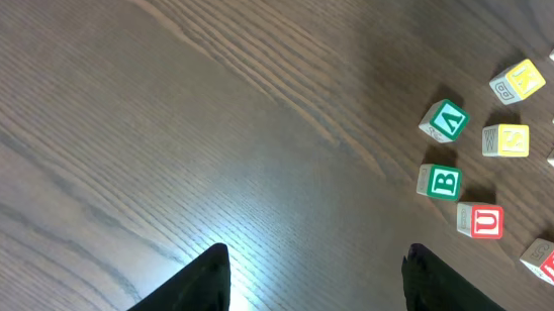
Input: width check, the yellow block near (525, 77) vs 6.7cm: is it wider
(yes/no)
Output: No
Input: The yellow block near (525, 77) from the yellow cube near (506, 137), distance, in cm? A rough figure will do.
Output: ~6cm
